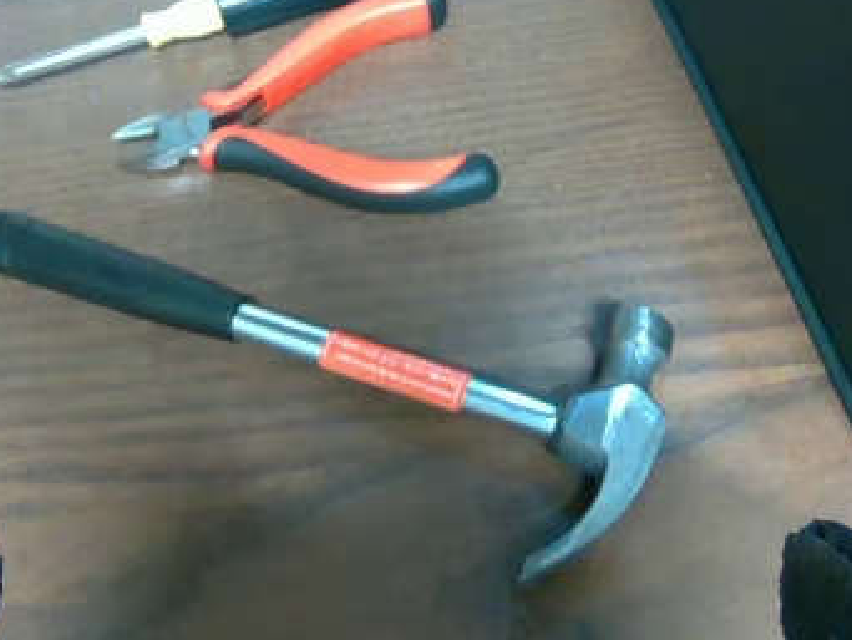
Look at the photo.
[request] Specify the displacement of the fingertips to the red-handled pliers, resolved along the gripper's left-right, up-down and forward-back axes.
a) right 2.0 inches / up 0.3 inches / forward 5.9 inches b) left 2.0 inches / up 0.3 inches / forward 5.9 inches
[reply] b
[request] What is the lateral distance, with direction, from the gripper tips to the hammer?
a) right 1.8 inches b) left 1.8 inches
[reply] a
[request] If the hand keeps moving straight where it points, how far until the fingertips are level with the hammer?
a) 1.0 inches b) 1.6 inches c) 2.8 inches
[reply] c
